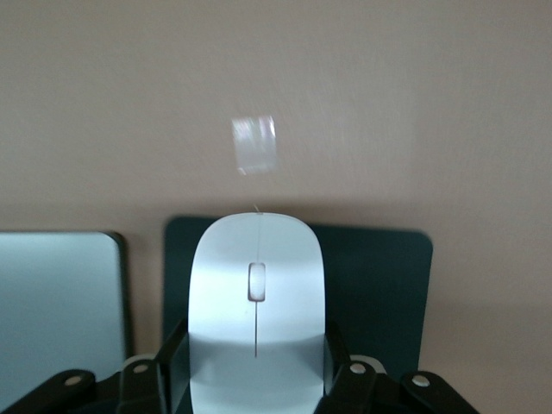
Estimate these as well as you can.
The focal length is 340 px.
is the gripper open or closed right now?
Open, at least partway
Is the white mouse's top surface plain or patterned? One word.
Plain
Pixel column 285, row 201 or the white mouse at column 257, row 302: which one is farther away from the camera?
I'd go with pixel column 285, row 201.
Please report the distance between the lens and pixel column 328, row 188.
About 7.8 inches from the camera.
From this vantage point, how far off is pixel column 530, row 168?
Depth: 7.6 inches.
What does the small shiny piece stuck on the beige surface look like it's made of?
It looks like clear plastic tape.
